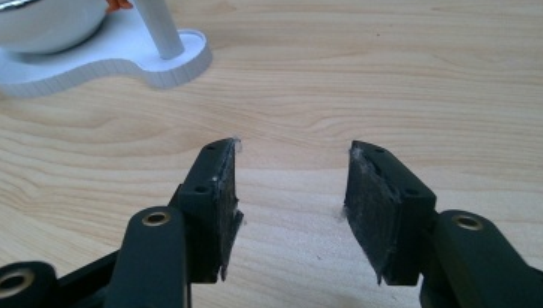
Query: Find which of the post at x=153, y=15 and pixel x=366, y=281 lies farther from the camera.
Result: Measured from the camera, the farther of the post at x=153, y=15 and pixel x=366, y=281 is the post at x=153, y=15.
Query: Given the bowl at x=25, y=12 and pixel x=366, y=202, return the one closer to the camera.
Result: Depth-wise, of the bowl at x=25, y=12 and pixel x=366, y=202, the nearer is pixel x=366, y=202.
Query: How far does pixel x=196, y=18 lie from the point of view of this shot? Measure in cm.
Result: In camera coordinates, pixel x=196, y=18 has a depth of 31.7 cm.
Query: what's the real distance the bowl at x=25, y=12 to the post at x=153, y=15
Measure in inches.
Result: Going straight from the bowl at x=25, y=12 to the post at x=153, y=15 covers 4.1 in.
